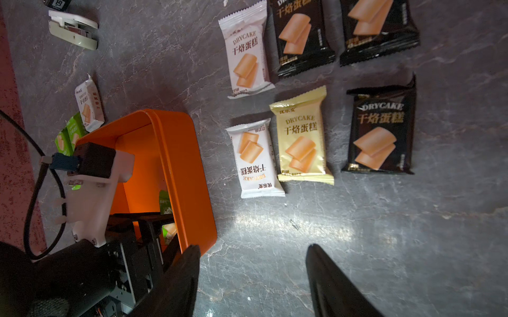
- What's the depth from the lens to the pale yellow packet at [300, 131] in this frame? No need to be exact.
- 0.18 metres.
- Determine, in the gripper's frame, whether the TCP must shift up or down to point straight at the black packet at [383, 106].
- Up.
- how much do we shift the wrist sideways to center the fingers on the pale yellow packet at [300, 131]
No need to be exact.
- Right: 0.05 metres.
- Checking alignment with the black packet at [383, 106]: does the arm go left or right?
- Right.
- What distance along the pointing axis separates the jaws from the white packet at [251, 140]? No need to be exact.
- 0.12 metres.
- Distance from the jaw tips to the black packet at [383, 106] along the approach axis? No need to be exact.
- 0.08 metres.
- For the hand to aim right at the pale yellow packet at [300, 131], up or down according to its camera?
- Up.
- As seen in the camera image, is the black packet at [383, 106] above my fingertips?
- Yes.
